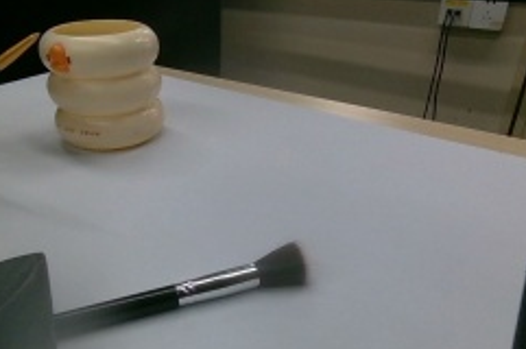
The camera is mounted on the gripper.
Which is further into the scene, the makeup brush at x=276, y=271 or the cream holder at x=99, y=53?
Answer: cream holder
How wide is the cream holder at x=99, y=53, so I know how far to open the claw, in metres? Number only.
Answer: 0.095
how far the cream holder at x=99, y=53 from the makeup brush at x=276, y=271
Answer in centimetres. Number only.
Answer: 24.2
